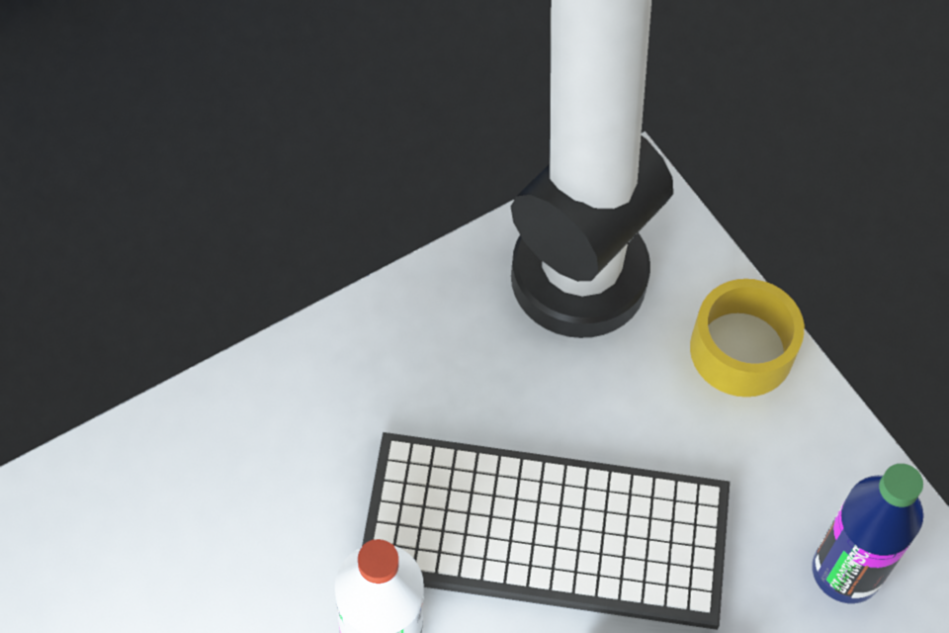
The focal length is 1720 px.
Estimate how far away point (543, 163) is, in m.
2.427
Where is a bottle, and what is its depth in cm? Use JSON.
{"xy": [870, 534], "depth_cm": 131.8}
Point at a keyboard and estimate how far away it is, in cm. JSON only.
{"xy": [554, 529], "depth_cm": 143.9}
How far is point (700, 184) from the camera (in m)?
2.418
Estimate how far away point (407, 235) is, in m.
2.362
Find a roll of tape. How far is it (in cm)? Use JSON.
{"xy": [761, 308], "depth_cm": 154.7}
